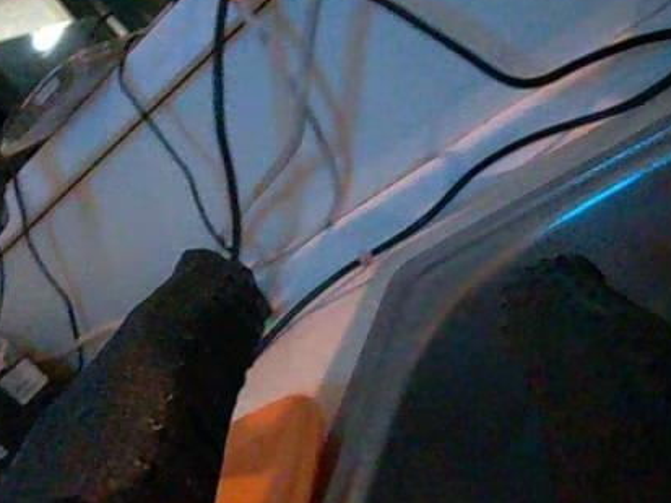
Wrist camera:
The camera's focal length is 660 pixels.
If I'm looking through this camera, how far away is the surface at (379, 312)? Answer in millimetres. 415 mm
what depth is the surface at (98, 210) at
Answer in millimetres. 581 mm
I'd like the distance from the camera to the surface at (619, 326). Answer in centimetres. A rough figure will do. 8 cm
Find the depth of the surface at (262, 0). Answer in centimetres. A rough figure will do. 43 cm
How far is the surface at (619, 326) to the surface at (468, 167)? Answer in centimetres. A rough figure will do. 39 cm
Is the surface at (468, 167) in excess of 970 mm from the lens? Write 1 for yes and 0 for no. 0
